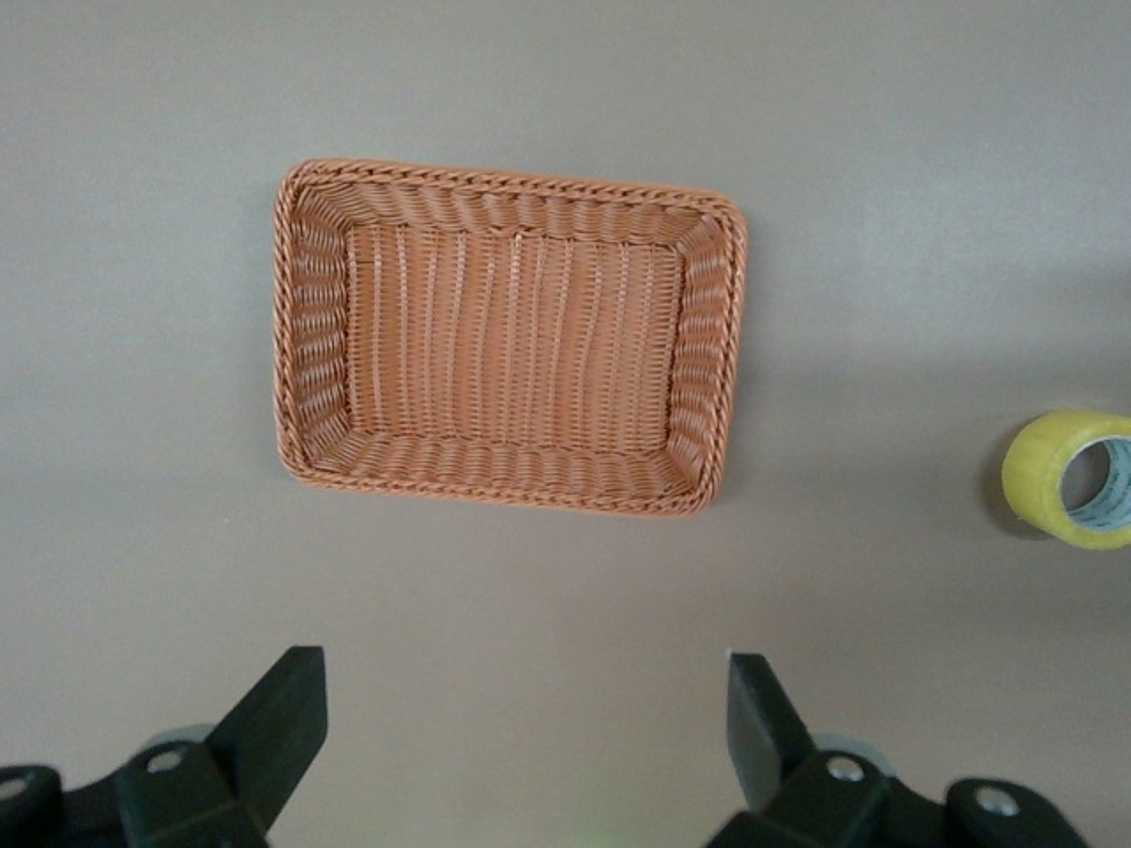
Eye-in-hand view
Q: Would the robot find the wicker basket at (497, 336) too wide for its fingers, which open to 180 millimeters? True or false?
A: true
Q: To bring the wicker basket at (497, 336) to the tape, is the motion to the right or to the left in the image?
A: right
